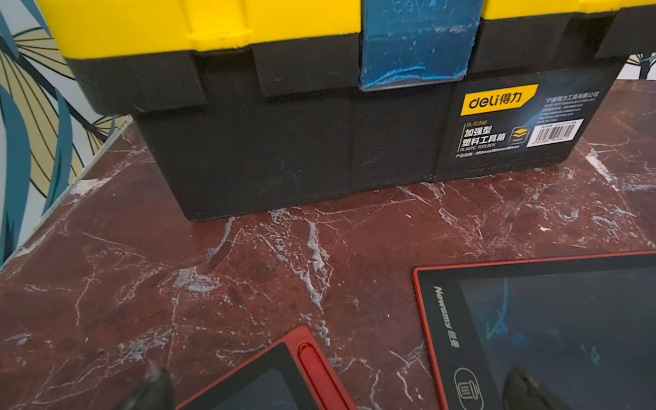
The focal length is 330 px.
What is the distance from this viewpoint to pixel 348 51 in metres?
0.171

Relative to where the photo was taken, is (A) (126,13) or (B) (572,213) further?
(B) (572,213)

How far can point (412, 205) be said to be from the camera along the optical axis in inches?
10.46

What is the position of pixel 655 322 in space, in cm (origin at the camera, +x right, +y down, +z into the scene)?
(19.4, 6.5, 19.2)

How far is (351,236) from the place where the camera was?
0.247 meters

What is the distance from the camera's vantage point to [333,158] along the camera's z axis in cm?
23.4

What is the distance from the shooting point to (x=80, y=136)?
0.384 m

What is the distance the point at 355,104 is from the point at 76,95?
1.159 ft

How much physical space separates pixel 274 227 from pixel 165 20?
146 millimetres

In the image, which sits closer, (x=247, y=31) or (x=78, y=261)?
(x=247, y=31)

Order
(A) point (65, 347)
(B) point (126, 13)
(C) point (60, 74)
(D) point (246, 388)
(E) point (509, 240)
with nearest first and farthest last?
1. (B) point (126, 13)
2. (D) point (246, 388)
3. (A) point (65, 347)
4. (E) point (509, 240)
5. (C) point (60, 74)

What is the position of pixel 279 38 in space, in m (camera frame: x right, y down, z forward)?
(-0.023, -0.077, 0.160)

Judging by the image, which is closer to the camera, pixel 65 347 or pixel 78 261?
pixel 65 347

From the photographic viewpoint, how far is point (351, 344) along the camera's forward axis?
0.195 meters

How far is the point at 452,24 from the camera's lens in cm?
16.9

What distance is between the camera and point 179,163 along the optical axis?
212 millimetres

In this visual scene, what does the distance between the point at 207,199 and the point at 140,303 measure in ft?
0.248

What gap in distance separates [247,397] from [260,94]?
153 millimetres

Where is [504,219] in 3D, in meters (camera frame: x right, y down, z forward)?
(0.137, 0.010, 0.252)

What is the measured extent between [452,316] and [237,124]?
16.9 centimetres

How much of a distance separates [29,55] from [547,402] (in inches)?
17.87

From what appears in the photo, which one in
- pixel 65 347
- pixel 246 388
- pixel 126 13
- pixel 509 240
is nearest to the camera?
pixel 126 13

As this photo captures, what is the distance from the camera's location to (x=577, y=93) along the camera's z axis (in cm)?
23.2
